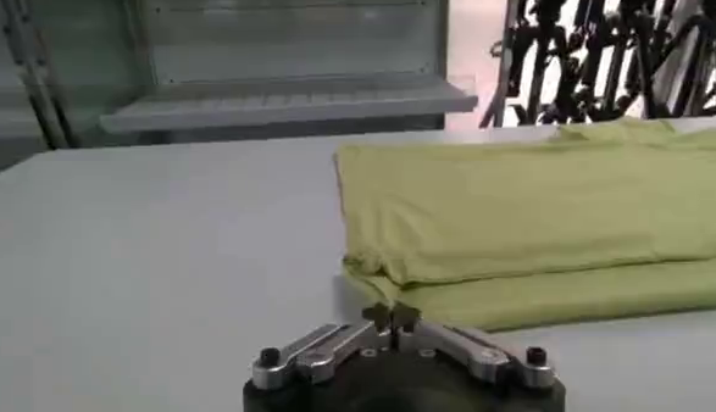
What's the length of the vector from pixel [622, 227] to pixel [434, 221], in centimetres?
The distance is about 13.9 cm.
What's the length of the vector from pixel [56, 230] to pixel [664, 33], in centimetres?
The distance is about 167.7 cm.
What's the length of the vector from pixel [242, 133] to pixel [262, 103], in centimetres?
The distance is about 28.5 cm.
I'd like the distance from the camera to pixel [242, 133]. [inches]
It's about 49.3 in away.
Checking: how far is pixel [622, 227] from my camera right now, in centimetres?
Pixel [622, 227] sits about 29.5 cm away.
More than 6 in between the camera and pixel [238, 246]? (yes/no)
Yes
